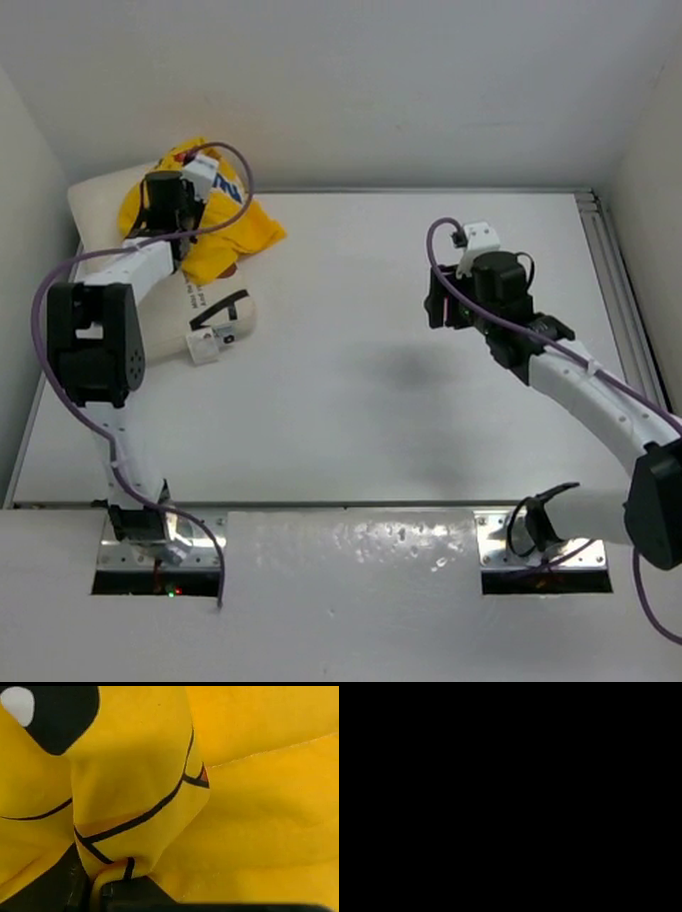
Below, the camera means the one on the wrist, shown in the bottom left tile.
Q1. Please check if the fingers are aligned to the printed yellow cloth located at x=244, y=784 within 3.1 cm.
A1. no

